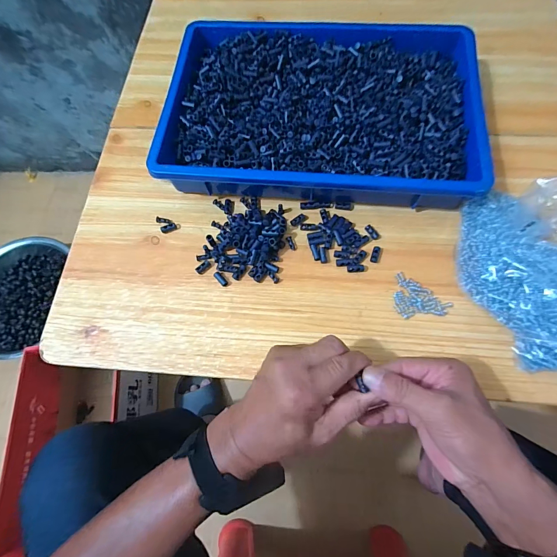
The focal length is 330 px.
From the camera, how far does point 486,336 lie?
1.103 feet

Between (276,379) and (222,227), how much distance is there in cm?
20.5

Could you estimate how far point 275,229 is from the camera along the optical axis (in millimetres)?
375

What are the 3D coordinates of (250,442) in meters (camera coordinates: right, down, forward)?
(-0.024, 0.137, 0.275)

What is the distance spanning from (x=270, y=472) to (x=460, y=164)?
381mm

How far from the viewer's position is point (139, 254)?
0.395m

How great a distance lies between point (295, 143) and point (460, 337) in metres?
0.275

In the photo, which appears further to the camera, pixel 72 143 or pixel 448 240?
pixel 72 143

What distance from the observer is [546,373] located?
32.5 cm

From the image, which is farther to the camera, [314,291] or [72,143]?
[72,143]

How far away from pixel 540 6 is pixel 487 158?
39.5 centimetres

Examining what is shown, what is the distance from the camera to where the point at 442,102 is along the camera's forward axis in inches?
15.14

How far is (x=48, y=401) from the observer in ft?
2.361

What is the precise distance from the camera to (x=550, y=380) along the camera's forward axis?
323 mm

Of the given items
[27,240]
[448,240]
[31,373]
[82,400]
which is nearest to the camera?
[448,240]

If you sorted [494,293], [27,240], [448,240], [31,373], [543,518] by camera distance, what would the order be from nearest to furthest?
[543,518] < [494,293] < [448,240] < [31,373] < [27,240]

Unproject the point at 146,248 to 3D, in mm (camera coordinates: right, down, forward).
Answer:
(-159, -36, 397)

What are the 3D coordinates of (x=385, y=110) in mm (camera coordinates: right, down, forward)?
(122, -193, 379)

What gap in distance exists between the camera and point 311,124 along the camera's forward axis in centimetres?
39.6

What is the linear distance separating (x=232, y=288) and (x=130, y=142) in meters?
0.267

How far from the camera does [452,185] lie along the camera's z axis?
346 mm

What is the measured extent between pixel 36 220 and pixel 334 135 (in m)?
1.146

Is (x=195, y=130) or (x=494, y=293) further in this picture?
(x=195, y=130)
